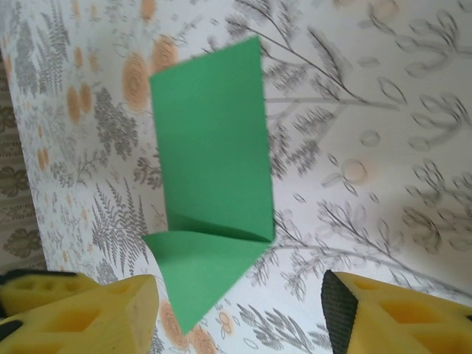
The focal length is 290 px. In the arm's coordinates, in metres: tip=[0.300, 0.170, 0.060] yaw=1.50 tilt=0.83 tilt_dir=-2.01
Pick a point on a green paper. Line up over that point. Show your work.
Green paper: pixel (207, 99)
Where the gripper would land: (317, 244)
Offset right in the image ~ -0.067 m
Offset up in the image ~ 0.066 m
Image right, in the arm's axes = (cos(yaw), sin(yaw)) = (cos(1.50), sin(1.50)) = (0.071, 0.997)
Image up, in the arm's axes = (-sin(yaw), cos(yaw)) = (-0.997, 0.071)
Move = offset right * image right + offset up * image up = -0.067 * (0.071, 0.997) + 0.066 * (-0.997, 0.071) = (-0.071, -0.062) m
Goal = tip + move = (0.300, 0.170) + (-0.071, -0.062) = (0.229, 0.108) m
Distance to move = sqrt((-0.071)**2 + (-0.062)**2) = 0.094 m
Lined up before moving (within 0.02 m)? 0.094 >= 0.02, so no
